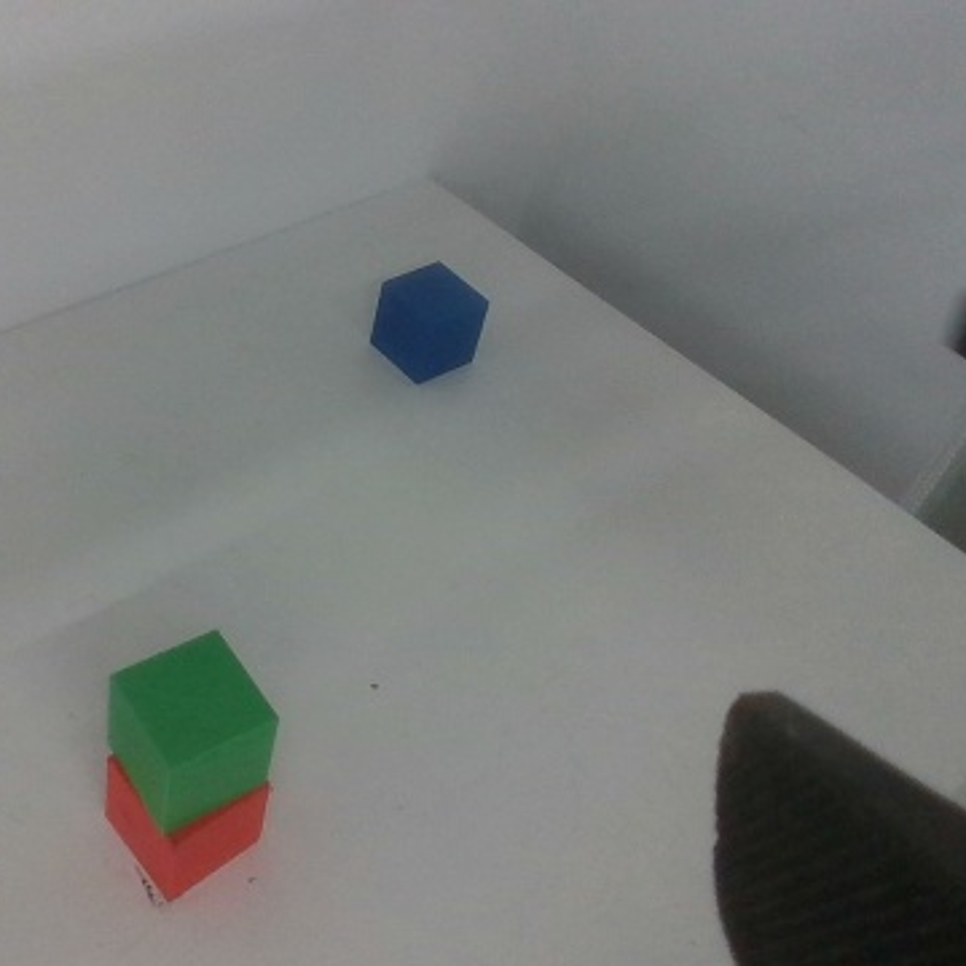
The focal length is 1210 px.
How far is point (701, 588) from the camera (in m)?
0.695
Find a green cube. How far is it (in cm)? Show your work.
Location: (189, 709)
Edges: (151, 658), (232, 800)
Span in pixels = sqrt((232 - 151)^2 + (800 - 658)^2) = 163 px
Real span ≈ 6.9 cm
Depth = focal length * real span / span in pixels = 1210 * 6.9 / 163 = 51.2 cm
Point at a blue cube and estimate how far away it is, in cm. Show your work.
Location: (427, 326)
Edges: (384, 282), (471, 359)
Span in pixels = sqrt((471 - 384)^2 + (359 - 282)^2) = 116 px
Real span ≈ 7.8 cm
Depth = focal length * real span / span in pixels = 1210 * 7.8 / 116 = 81.4 cm
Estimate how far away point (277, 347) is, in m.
0.815
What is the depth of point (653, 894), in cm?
56.0
